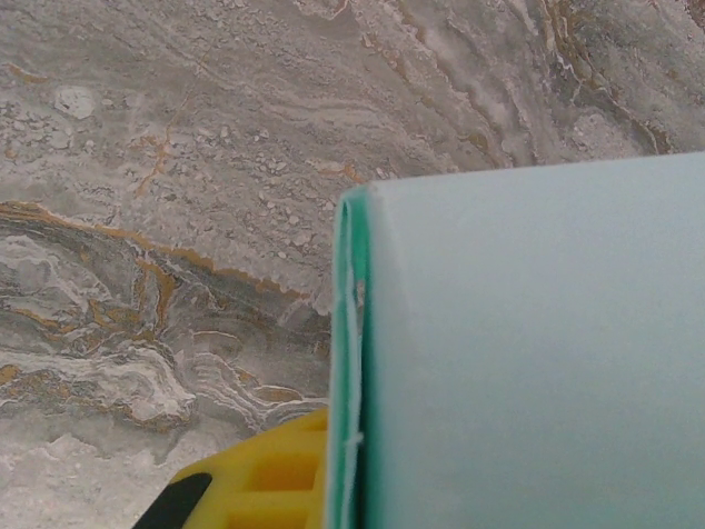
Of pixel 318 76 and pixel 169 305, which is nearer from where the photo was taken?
pixel 169 305

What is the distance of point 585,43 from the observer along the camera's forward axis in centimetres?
21.4

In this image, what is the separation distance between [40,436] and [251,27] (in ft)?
0.492

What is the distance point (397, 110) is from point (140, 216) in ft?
0.341

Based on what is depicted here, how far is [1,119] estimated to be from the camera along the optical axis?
0.423 feet

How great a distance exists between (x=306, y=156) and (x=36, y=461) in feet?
0.422

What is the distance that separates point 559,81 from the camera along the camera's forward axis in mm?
207

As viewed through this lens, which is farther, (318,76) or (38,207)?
(318,76)

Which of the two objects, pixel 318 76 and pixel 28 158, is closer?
pixel 28 158

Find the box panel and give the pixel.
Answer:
[532,355]

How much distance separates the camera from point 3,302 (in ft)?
0.419

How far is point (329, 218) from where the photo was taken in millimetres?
164

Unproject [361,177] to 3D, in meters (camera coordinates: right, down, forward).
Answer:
(0.004, -0.034, 0.169)

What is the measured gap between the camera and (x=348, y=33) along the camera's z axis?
0.169 meters

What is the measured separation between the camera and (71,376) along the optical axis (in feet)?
0.436

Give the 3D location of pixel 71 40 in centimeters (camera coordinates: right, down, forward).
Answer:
(-8.8, -7.0, 13.6)

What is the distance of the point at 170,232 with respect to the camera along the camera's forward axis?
14.4 centimetres
